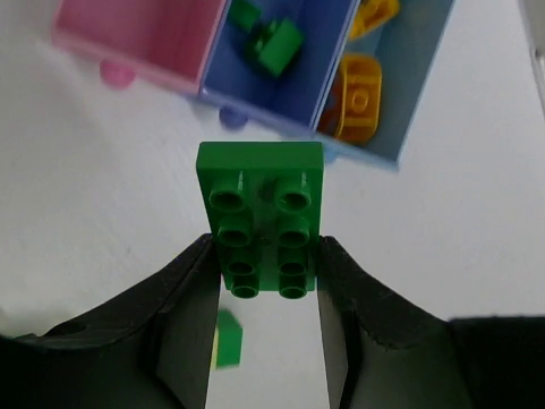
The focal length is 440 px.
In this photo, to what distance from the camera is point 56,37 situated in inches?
8.13

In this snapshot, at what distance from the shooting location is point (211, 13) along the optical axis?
0.795ft

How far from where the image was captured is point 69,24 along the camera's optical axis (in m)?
0.26

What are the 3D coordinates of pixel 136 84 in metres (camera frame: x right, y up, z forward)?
(-0.088, 0.078, 0.289)

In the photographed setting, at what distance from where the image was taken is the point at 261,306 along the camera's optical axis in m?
0.37

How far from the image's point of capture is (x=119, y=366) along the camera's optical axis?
2.46 inches

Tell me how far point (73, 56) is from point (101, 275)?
14.5 centimetres

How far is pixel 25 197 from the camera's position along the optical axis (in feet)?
0.91

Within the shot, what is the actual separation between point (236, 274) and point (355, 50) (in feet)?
0.86

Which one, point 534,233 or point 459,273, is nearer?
point 459,273

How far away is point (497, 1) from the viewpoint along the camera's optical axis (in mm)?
404

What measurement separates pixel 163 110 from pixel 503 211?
0.38m

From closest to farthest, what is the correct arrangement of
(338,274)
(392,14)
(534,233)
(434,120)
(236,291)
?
1. (338,274)
2. (236,291)
3. (392,14)
4. (434,120)
5. (534,233)

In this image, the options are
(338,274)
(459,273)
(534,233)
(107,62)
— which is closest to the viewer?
(338,274)

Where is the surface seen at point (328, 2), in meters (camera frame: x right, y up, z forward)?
(0.037, 0.133, 0.288)

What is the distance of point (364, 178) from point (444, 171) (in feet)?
0.31

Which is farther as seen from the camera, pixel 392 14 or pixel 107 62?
pixel 392 14

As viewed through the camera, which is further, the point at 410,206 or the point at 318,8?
the point at 410,206

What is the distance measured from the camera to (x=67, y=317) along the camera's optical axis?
0.30 m

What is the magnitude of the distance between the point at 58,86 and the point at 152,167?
0.07 meters

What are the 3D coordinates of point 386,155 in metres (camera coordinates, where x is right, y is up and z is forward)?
(0.081, 0.035, 0.313)

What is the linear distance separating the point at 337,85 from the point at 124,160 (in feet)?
0.51

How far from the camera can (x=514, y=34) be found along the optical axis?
42.2cm
